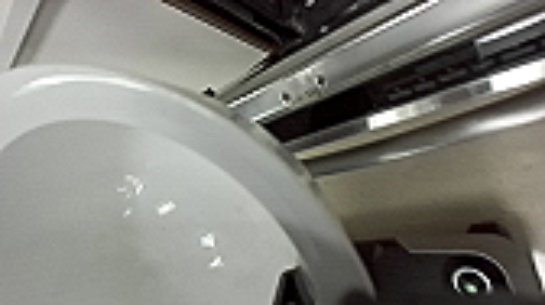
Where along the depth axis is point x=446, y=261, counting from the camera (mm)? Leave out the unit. 547
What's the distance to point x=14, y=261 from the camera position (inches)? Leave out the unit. 6.1
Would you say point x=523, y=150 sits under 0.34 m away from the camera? no
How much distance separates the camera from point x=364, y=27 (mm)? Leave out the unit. 229
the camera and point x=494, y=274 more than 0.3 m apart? yes
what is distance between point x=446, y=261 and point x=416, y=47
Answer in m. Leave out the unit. 0.490
